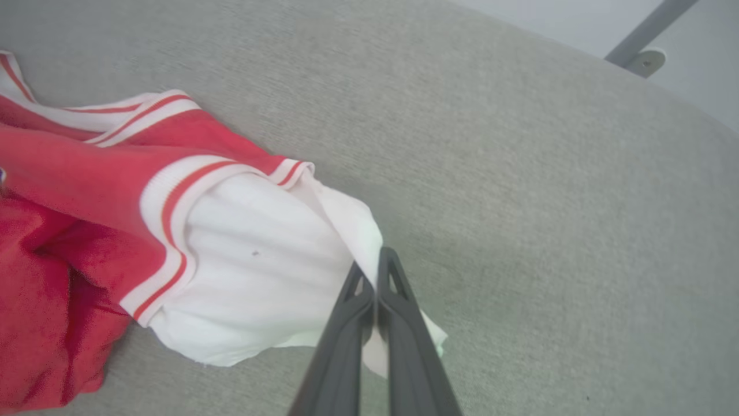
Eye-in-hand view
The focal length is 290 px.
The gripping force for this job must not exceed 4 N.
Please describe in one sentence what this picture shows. A dark two-fingered gripper is positioned at the white part of a red and white garment with striped trim, which lies on a grey surface.
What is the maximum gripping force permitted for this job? 4 N
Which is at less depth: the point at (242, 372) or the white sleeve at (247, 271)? That's the white sleeve at (247, 271).
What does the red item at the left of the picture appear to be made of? It appears to be made of fabric.
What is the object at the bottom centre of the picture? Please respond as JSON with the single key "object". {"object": "dark two-fingered gripper"}
